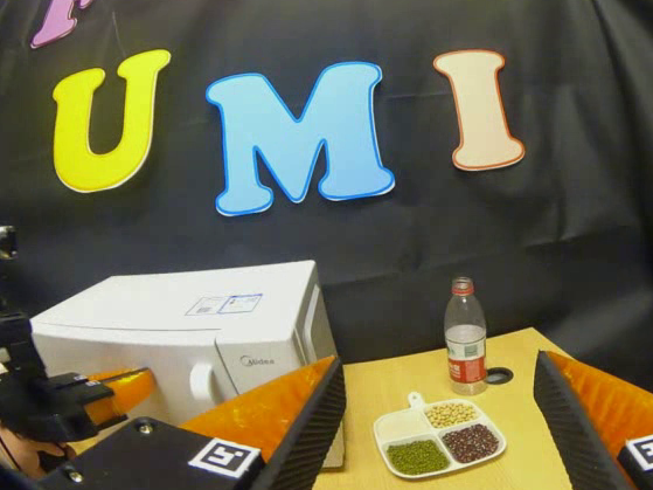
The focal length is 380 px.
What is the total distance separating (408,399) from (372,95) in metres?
0.619

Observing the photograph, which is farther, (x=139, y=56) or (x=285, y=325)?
(x=139, y=56)

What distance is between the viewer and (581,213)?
0.658 meters

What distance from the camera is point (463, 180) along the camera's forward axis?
68.4cm

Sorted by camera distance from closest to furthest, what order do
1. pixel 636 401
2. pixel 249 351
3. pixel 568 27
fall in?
1. pixel 636 401
2. pixel 249 351
3. pixel 568 27

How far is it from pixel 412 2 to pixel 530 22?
0.962 ft

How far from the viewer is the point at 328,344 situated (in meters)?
0.578

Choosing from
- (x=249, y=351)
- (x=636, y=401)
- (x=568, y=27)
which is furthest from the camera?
(x=568, y=27)

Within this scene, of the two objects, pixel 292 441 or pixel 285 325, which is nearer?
pixel 292 441

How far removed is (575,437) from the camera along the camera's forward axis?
0.267 ft

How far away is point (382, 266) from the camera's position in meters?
0.702

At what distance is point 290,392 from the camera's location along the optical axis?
0.426 feet

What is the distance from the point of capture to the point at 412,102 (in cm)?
67.3

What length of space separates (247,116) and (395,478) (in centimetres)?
69.8

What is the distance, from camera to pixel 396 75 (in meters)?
0.667

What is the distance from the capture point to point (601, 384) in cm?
9.7

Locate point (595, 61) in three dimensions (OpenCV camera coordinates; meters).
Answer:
(0.597, -0.484, 0.600)

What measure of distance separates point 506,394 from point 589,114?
0.692 meters

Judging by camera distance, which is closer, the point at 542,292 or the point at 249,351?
the point at 249,351

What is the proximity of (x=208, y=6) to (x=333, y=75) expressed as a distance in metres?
0.359

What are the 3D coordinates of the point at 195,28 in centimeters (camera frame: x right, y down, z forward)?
(-32.0, -49.4, 64.9)

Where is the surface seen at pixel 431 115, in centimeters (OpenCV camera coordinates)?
(19.9, -29.0, 67.4)

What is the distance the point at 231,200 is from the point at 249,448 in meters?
0.645
